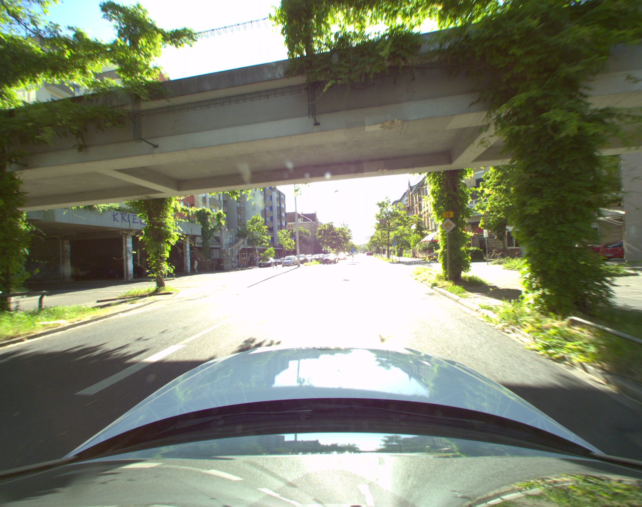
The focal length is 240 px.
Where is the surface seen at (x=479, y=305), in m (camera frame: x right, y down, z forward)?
(3.79, 1.30, 5.92)

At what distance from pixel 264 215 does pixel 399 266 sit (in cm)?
4829

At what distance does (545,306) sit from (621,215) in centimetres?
1449

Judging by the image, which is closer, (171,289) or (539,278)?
(539,278)

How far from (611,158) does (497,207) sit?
78.9 inches

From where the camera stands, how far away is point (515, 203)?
488 centimetres

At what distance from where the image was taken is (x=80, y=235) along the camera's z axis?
24019 millimetres

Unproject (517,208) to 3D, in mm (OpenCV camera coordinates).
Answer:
(3932, -890, 4915)

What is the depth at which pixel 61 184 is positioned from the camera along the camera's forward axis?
34.7ft

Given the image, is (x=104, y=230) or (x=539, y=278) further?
(x=104, y=230)

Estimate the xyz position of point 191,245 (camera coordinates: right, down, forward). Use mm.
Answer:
(-20043, -945, 36005)

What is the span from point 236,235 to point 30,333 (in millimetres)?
42378

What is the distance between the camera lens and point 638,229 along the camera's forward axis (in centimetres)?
1207

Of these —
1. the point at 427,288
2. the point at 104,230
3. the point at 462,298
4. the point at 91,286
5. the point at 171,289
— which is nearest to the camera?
the point at 462,298

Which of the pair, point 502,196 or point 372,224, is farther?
point 372,224

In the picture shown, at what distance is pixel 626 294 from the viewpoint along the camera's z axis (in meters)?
5.92

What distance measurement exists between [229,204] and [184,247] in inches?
1090

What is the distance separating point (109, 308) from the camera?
799 cm

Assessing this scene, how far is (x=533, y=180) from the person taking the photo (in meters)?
4.62

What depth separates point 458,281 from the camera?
32.2 feet

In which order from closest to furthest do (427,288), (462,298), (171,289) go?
1. (462,298)
2. (427,288)
3. (171,289)

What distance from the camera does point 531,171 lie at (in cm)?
492

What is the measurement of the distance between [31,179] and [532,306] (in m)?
15.4
